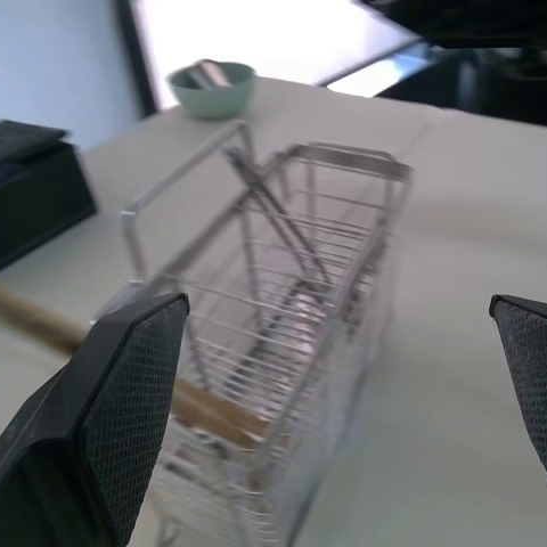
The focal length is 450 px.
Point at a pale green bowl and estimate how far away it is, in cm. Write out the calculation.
Pixel: (222, 97)
Opposite edges: (173, 91), (252, 91)
Apparent span = 252 - 173 = 79 px
Real span ~ 11.9 cm
Depth = focal length * real span / apparent span = 450 * 11.9 / 79 = 67.8 cm
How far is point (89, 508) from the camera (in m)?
0.061
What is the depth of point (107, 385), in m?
0.064
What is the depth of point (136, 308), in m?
0.088
